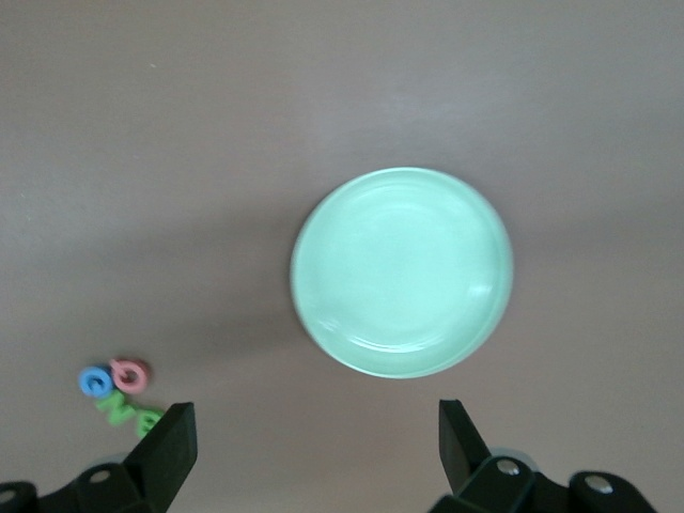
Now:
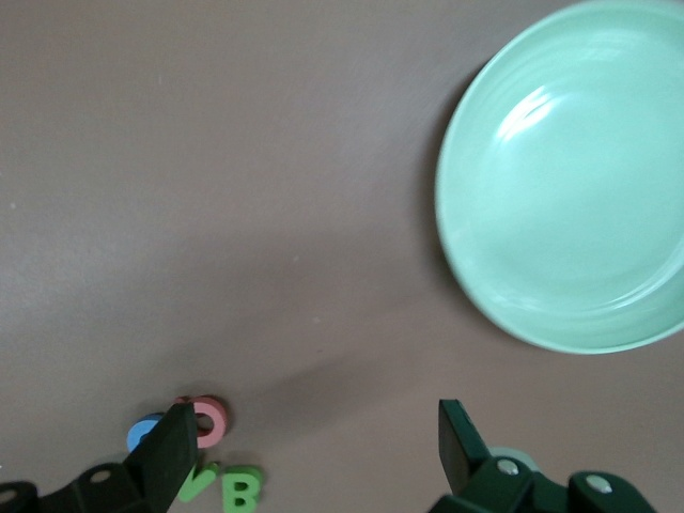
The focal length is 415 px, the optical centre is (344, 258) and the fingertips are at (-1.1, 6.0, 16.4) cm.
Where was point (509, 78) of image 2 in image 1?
[361, 193]
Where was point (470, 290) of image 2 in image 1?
[302, 316]
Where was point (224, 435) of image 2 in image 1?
[145, 386]
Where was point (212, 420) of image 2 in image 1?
[137, 375]
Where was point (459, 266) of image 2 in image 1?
[298, 302]
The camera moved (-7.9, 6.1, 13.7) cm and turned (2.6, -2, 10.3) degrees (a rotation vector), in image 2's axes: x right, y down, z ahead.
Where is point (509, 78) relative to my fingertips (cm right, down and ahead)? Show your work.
Match in image 1: (361, 193)
Lens distortion: small
With the camera's turn undone = (361, 193) rotated by (-2.6, 2, -10.3) degrees = (365, 209)
Disparity in x = 365 - 509 = -144 px
Pixels from centre = 365 - 344 = 21 px
Depth = (focal length · move right - pixels from centre · move ahead) / disparity = (415 · (-7.9) - 21 · 13.7) / (-144) = (-3278.5 - 287.7) / (-144) = -3566.2 / (-144) = 24.8 cm
Right of the camera = (x - centre x) · depth / focal length = (509 - 344) · 24.8 / 415 = 9.9 cm
Down from the camera = (y - centre y) · depth / focal length = (78 - 258) · 24.8 / 415 = -10.8 cm
From the fingertips = (right, down, depth) - fingertips = (9.9, -10.8, 24.8) - (-1.1, 6.0, 16.4) = (11.0, -16.8, 8.4) cm
Would closing now pinch that exact spot? no
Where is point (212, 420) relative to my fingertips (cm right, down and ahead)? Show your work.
Match in image 1: (137, 375)
Lens distortion: small
With the camera's turn undone = (137, 375) rotated by (-2.6, 2, -10.3) degrees = (177, 428)
Disparity in x = 177 - 212 = -35 px
Pixels from centre = 177 - 344 = -167 px
Depth = (focal length · move right - pixels from centre · move ahead) / disparity = (415 · (-7.9) - (-167) · 13.7) / (-35) = (-3278.5 - (-2287.9)) / (-35) = -990.6 / (-35) = 28.3 cm
Right of the camera ≈ -9.1 cm
Down from the camera ≈ 11.2 cm
From the fingertips = (right, down, depth) - fingertips = (-9.1, 11.2, 28.3) - (-1.1, 6.0, 16.4) = (-8.0, 5.2, 11.9) cm
Would closing now pinch that exact spot? no
